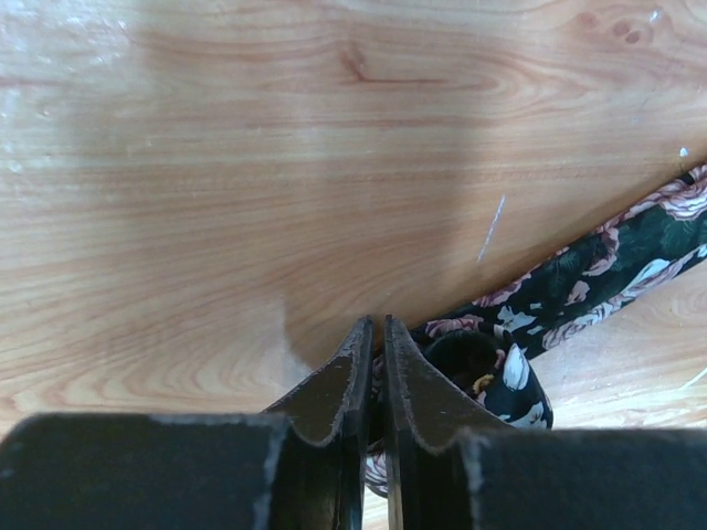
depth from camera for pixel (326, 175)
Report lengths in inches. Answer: Roughly 4.6 inches.
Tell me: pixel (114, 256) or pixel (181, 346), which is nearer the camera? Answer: Pixel (114, 256).
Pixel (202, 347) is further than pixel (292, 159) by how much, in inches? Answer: Roughly 1.0 inches.
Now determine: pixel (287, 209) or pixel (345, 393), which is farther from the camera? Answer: Pixel (287, 209).
